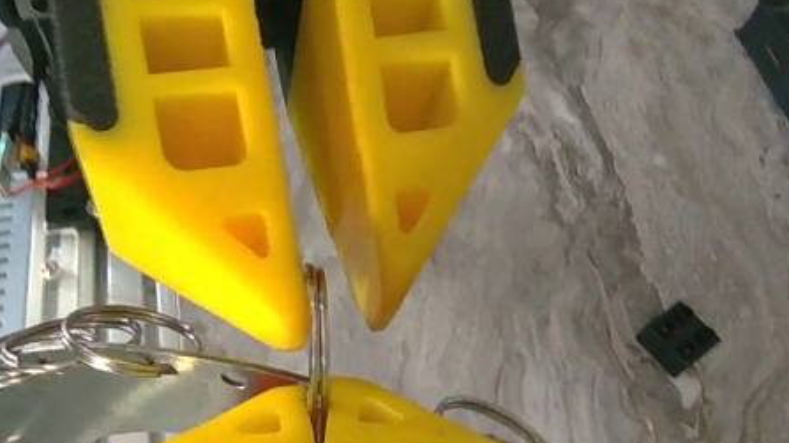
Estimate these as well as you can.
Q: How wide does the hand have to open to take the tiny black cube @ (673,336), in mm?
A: ~35 millimeters
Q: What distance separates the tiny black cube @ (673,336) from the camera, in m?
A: ~0.408 meters
